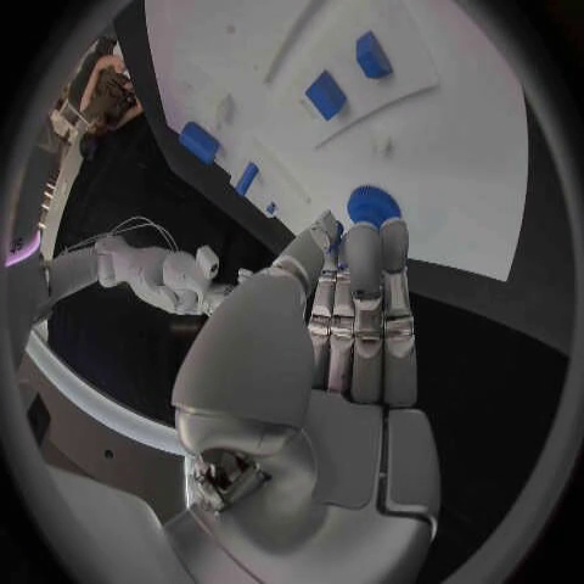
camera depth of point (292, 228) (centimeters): 35.3
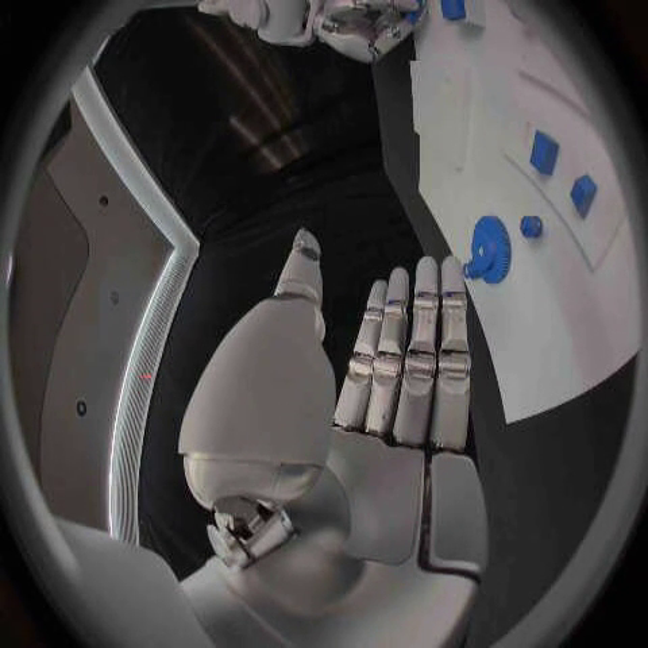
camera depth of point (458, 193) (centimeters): 19.0
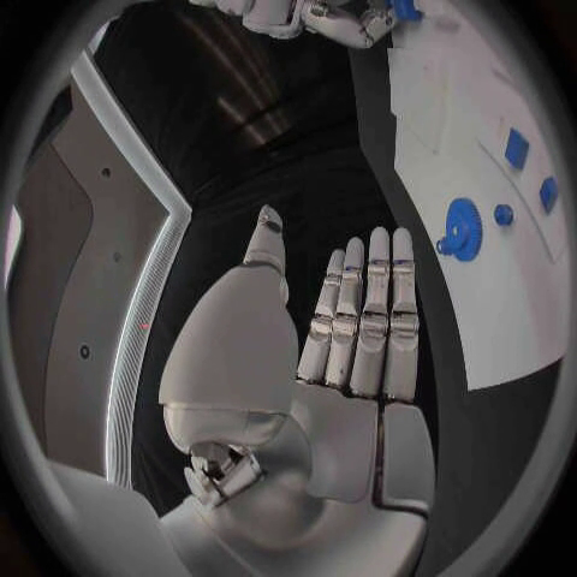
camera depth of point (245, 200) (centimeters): 121.5
